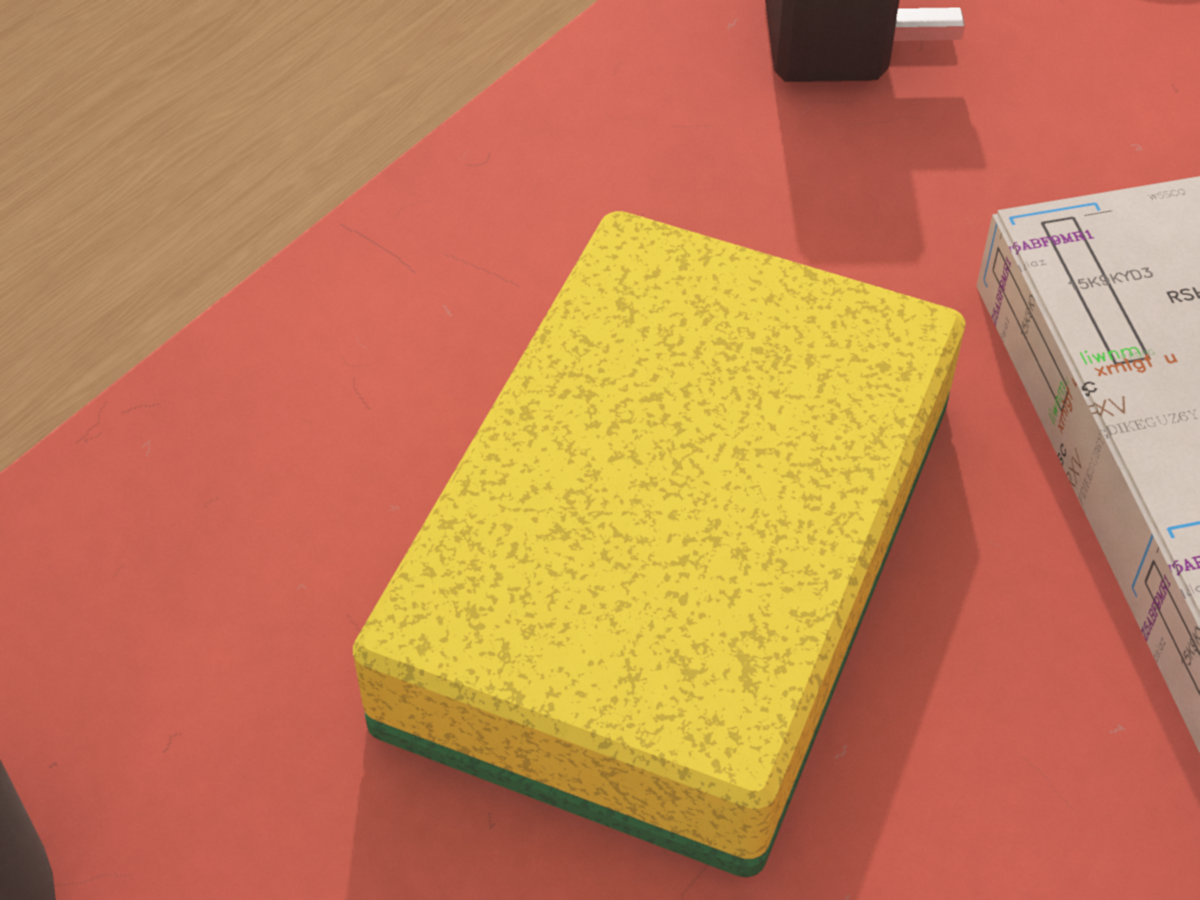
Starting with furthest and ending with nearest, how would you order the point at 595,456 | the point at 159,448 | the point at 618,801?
1. the point at 159,448
2. the point at 595,456
3. the point at 618,801

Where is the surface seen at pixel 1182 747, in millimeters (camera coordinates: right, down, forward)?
(103, 52, 338)

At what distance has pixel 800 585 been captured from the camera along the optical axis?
326 mm

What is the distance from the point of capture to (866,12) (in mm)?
424

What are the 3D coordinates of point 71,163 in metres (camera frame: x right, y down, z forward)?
(-0.477, -0.259, 1.733)

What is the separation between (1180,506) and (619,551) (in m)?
0.101

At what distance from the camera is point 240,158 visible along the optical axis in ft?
5.700

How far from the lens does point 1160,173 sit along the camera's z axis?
0.427 meters

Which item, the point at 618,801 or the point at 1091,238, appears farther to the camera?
the point at 1091,238

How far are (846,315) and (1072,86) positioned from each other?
0.118 meters

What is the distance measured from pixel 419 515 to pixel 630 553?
0.184 feet

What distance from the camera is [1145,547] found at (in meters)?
0.345

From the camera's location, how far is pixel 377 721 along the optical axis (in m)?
0.334

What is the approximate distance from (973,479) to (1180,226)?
0.068 meters

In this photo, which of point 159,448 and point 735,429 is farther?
point 159,448

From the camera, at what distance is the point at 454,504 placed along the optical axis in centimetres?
33.7

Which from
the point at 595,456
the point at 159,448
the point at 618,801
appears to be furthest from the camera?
the point at 159,448

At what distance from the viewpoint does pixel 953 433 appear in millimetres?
382

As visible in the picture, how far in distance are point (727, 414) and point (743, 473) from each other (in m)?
0.014

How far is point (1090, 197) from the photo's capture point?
0.391 metres

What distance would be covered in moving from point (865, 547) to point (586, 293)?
7.6cm

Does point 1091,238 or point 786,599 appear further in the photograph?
point 1091,238

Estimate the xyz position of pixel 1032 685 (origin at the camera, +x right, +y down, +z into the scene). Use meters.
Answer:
(0.078, 0.042, 0.346)
